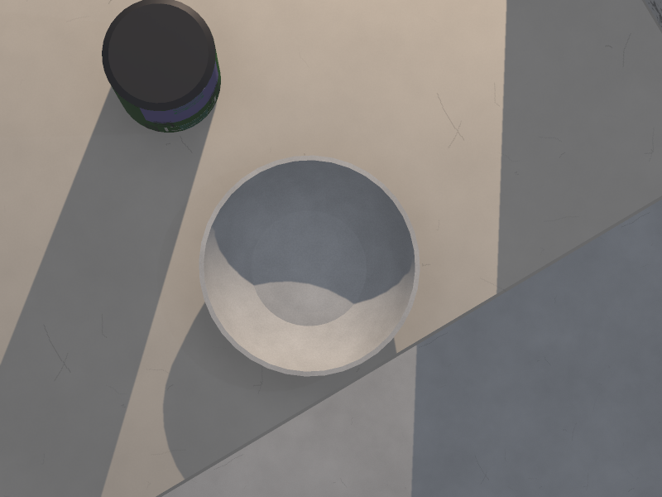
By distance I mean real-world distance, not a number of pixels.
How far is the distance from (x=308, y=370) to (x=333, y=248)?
3.36 inches

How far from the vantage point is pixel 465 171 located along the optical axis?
1.390m

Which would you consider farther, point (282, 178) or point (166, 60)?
point (282, 178)

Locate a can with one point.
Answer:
(162, 65)

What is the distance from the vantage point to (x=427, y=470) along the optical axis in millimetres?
2172

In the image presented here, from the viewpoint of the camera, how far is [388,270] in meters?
1.371

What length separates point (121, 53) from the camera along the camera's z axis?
126.6cm

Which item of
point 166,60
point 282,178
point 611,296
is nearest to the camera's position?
point 166,60

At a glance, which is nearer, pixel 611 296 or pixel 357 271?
pixel 357 271

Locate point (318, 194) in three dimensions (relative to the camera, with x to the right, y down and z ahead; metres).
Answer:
(-0.008, -0.034, 1.375)

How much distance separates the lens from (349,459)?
2170 millimetres

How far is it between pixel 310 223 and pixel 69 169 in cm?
15.6

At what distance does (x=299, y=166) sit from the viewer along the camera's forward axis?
135.7 cm

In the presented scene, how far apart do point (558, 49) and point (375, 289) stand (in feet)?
0.635

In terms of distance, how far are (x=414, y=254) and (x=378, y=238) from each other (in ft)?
0.113

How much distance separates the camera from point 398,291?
136.1 centimetres

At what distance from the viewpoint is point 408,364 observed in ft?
7.143

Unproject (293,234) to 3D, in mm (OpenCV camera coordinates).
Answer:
(-24, -9, 1381)
